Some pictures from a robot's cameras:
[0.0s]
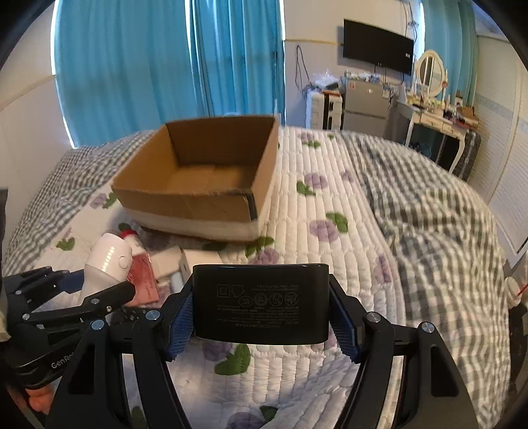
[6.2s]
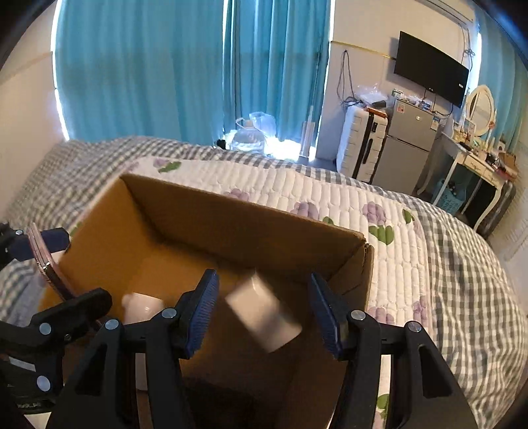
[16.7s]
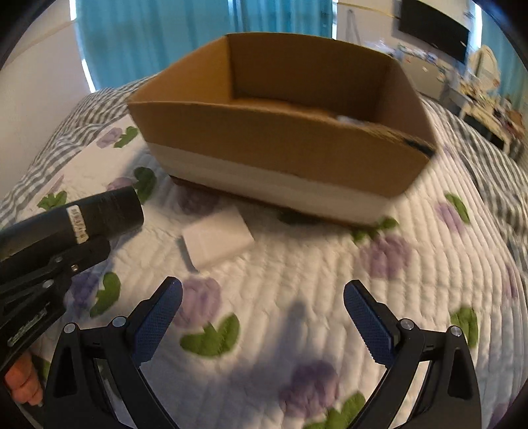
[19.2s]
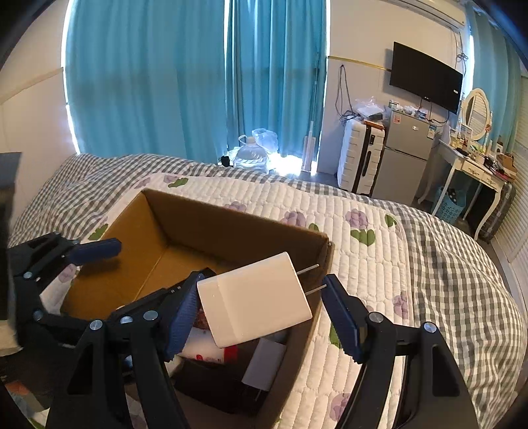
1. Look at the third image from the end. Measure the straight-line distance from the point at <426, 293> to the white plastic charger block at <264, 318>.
approx 219 mm
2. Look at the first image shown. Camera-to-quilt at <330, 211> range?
308 mm.
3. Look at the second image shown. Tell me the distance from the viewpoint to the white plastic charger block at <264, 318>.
Depth: 187 mm.
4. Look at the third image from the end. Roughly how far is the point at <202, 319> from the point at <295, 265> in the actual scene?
approx 106 mm
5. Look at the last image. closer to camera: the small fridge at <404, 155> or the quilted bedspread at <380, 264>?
Pretty sure it's the quilted bedspread.
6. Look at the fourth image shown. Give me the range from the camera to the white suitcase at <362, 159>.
1347 mm from the camera.
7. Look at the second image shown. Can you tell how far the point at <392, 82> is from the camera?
I'd say 1138 mm.
